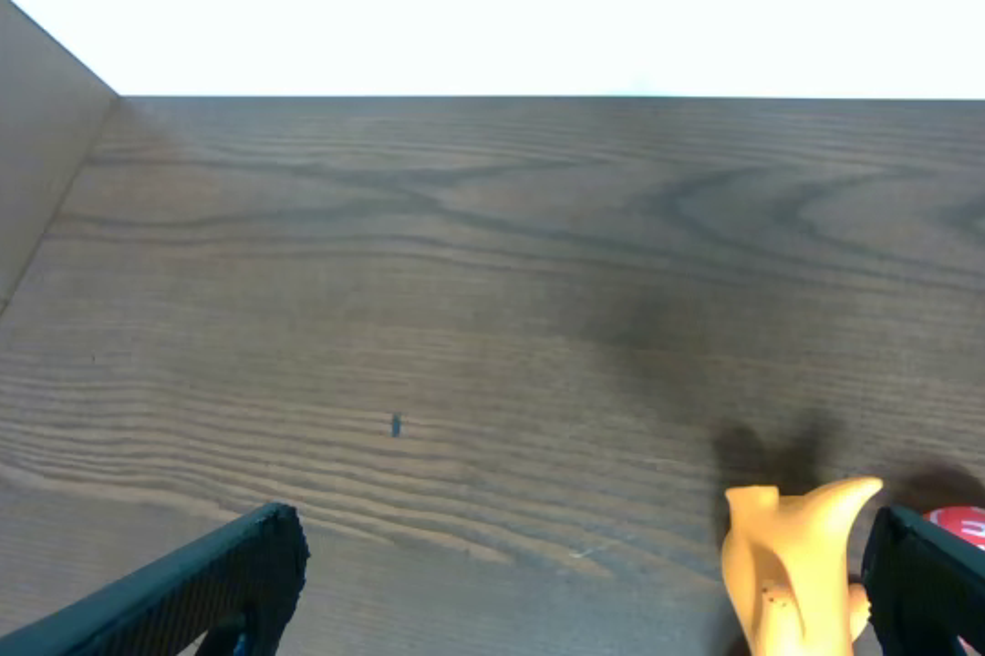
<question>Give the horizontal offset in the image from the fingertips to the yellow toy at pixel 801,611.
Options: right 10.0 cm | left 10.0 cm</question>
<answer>right 10.0 cm</answer>
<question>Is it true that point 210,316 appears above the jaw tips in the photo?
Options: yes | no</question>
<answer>yes</answer>
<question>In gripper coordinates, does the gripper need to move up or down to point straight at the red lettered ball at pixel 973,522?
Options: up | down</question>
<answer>down</answer>
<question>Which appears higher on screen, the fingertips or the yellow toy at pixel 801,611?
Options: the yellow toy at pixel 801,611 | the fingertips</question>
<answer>the fingertips</answer>
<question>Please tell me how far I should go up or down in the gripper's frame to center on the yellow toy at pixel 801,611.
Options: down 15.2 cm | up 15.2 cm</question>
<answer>down 15.2 cm</answer>
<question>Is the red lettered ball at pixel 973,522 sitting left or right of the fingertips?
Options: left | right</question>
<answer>right</answer>
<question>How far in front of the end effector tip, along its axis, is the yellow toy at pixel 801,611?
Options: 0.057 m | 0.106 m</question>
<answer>0.106 m</answer>
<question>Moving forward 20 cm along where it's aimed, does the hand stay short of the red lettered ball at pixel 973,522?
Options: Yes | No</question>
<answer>No</answer>
